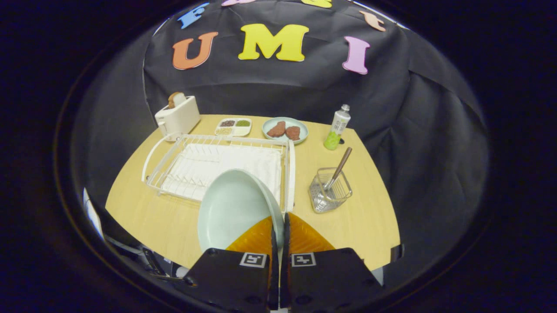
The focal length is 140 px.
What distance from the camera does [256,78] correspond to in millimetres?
616

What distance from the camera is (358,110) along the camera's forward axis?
72.3 centimetres

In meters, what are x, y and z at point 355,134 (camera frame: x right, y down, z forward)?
(0.414, -0.165, 0.704)

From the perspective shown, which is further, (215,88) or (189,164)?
(215,88)

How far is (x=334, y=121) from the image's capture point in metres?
0.472

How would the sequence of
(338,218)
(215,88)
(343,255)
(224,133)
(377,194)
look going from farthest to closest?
(215,88)
(224,133)
(377,194)
(338,218)
(343,255)

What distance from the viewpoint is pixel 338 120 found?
1.486ft

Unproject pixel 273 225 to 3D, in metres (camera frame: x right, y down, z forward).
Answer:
(-0.009, 0.071, 0.119)

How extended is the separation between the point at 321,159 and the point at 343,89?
20.35 inches

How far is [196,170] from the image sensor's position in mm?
395

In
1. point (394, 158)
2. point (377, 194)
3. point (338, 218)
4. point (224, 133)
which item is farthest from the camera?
point (394, 158)

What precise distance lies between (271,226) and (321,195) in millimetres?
237

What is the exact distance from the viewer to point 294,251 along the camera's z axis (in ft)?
0.244

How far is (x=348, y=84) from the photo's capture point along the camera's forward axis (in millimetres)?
608

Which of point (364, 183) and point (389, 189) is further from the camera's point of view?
point (389, 189)

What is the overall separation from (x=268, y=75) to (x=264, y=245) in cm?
78.8

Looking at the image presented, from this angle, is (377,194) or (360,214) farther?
(377,194)

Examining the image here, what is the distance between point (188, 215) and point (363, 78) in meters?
1.042

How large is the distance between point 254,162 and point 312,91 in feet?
1.817

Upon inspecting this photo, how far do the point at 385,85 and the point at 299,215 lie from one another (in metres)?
0.944

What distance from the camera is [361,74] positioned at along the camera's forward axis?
21.52 inches

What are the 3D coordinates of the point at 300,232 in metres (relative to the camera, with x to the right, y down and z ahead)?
(0.016, 0.070, 0.103)

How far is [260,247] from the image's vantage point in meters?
0.082
